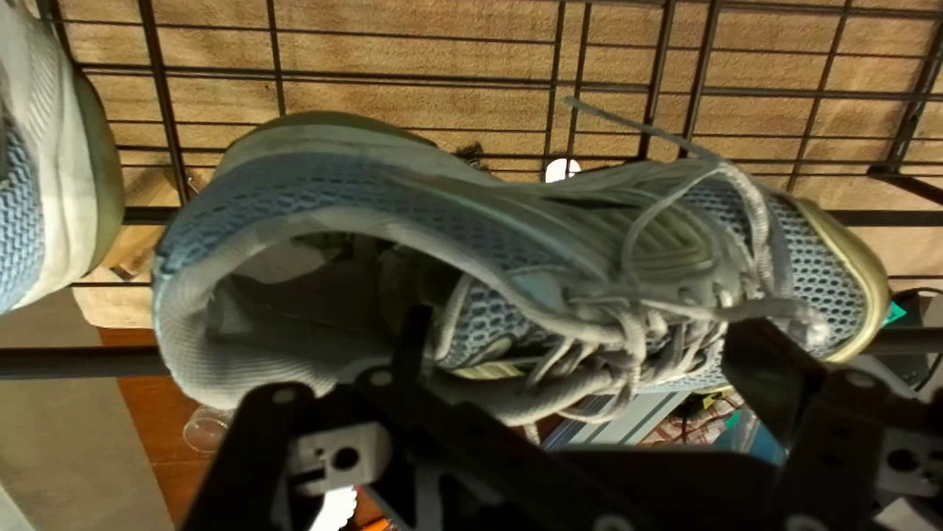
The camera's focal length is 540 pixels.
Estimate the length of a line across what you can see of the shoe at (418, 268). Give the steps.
Real size ≈ 24.1 cm
Edges: (155, 266), (884, 272)
Size in the image = √((884 - 155)² + (272 - 266)²) = 729 px
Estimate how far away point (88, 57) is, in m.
0.470
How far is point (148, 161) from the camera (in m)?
0.508
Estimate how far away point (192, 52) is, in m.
0.478
